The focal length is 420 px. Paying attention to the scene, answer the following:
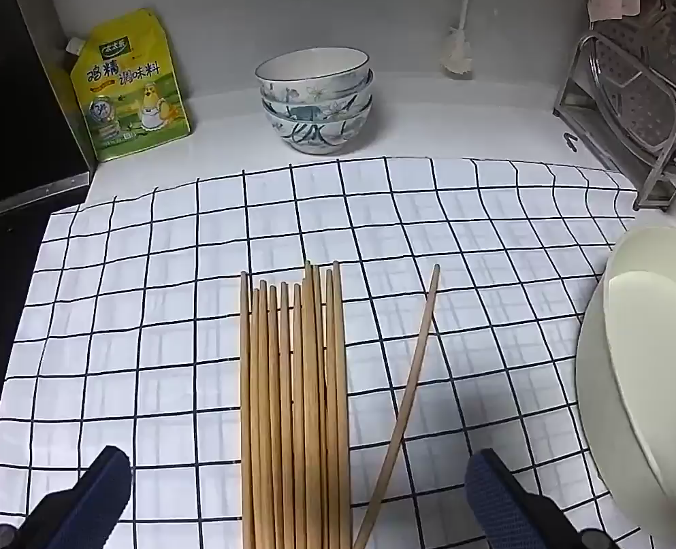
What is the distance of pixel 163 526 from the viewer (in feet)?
0.717

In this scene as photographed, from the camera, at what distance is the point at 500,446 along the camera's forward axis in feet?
0.864

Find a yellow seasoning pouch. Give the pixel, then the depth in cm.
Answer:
(129, 84), 42.1 cm

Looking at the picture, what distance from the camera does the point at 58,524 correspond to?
58 millimetres

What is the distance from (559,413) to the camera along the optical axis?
0.913 feet

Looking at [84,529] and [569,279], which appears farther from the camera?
[569,279]

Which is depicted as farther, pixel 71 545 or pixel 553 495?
pixel 553 495

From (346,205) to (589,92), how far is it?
42.5 cm

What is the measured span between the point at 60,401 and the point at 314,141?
0.342 m

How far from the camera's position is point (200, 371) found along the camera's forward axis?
0.292 metres

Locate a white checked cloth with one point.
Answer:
[470,258]

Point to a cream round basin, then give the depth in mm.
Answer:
(633, 422), 193 mm

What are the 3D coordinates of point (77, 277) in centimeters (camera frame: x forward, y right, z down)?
(34.1, -24.6, -0.5)

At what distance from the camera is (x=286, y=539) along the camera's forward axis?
218mm

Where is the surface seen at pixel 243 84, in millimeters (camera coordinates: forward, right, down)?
(484, -113, -246)

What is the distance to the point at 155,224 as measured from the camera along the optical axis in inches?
14.84

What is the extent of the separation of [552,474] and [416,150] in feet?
1.204

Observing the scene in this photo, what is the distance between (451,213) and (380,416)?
218 millimetres

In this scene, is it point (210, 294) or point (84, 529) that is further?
point (210, 294)

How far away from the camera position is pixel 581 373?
0.276m

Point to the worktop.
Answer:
(436, 108)
